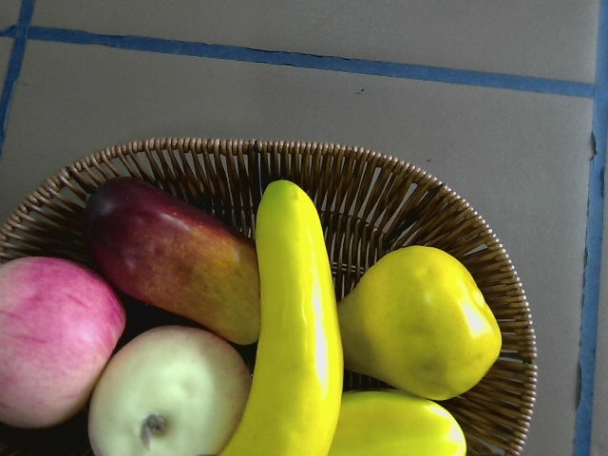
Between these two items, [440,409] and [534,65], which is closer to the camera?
[440,409]

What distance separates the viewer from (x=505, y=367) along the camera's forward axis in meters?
0.242

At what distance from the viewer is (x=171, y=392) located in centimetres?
20.3

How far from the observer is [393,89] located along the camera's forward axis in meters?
0.296

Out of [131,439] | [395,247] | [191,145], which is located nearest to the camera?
[131,439]

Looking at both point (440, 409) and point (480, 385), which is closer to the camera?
point (440, 409)

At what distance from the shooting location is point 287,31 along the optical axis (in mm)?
303

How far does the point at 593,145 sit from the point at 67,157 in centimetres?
35.1

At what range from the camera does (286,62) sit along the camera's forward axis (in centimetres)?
30.0

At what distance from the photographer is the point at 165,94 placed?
300 mm

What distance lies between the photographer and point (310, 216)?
234mm

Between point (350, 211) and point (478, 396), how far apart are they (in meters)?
0.130

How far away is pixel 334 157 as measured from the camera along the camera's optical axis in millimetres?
250

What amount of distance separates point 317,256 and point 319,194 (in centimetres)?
6.0

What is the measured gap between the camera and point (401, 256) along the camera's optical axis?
0.226 meters

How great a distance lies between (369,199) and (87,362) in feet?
0.568

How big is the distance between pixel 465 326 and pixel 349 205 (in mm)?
103

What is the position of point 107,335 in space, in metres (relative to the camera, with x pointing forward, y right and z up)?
(0.216, -0.097, -0.054)

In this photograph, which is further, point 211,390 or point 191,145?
point 191,145

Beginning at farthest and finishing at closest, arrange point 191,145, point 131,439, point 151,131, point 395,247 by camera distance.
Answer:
point 151,131 > point 395,247 > point 191,145 > point 131,439

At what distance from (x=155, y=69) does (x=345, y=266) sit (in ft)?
0.614

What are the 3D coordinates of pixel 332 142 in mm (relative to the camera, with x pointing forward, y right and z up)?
(294, 19, 56)

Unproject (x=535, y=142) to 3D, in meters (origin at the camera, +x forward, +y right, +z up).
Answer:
(0.290, 0.152, 0.056)
